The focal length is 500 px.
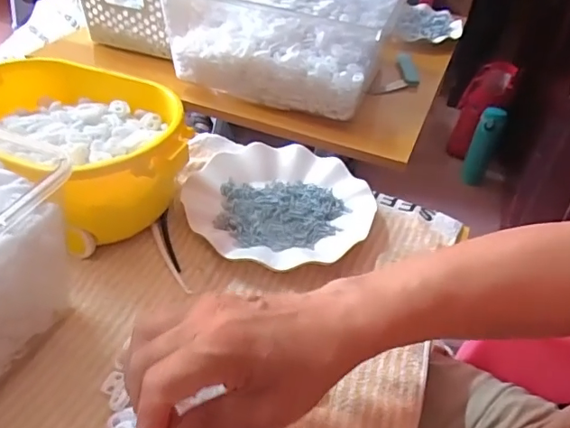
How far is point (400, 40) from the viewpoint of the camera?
2.916 feet

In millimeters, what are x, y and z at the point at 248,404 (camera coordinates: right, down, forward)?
(-19, 100, 263)

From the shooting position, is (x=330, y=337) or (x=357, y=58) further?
(x=357, y=58)

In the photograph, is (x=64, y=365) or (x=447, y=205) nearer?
(x=64, y=365)

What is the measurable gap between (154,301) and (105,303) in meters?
0.04

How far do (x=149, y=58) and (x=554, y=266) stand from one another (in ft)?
2.09

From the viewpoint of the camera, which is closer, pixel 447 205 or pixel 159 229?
pixel 159 229

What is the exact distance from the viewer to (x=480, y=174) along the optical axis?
1478 mm

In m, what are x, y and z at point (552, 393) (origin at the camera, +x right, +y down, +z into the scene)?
(0.237, 0.159, 0.455)

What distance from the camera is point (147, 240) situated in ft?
1.54

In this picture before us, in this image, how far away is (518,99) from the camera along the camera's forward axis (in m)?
1.42

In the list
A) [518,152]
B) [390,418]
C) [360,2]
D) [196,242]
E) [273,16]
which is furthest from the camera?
[518,152]

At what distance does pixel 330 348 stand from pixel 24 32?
1.65 m

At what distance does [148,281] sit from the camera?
433mm

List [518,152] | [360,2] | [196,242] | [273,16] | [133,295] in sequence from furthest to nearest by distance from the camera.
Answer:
[518,152]
[360,2]
[273,16]
[196,242]
[133,295]

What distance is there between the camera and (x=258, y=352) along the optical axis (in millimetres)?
255

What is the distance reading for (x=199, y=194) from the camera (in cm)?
50.3

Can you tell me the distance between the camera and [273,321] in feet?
0.90

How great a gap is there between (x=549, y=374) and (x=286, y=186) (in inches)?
11.83

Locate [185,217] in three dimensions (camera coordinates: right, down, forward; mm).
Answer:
(-94, 3, 471)

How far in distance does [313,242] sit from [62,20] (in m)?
1.53

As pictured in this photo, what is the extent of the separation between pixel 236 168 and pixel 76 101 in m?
0.18

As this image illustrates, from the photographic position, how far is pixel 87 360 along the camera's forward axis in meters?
0.38
